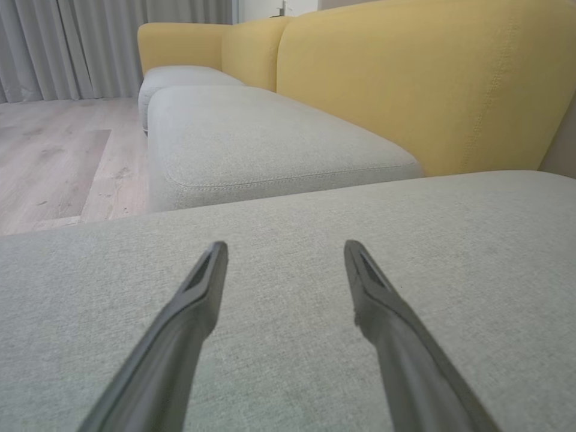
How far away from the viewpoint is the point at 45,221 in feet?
3.13

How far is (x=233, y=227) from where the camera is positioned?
280mm

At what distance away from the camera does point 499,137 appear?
60.4 cm

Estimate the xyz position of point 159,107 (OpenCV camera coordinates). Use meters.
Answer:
(-0.428, -0.360, 0.980)

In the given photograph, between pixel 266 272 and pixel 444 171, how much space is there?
1.970 feet

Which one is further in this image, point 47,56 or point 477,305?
point 47,56

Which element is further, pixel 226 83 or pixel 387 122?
pixel 226 83

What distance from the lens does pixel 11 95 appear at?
2.66m

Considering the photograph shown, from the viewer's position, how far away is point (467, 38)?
58.4 centimetres

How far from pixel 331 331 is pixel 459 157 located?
2.024ft

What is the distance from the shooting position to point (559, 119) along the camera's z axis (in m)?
0.63

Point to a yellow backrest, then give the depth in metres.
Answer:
[418,78], 0.695 metres

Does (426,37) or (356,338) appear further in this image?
(426,37)

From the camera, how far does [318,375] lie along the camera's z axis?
149mm

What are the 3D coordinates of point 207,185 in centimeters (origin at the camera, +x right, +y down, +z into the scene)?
(-13.1, -5.0, 48.0)

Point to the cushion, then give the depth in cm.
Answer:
[501, 270], 23.1 cm

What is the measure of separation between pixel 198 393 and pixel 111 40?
11.929 ft

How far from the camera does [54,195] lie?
1.11m

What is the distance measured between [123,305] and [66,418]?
0.229ft
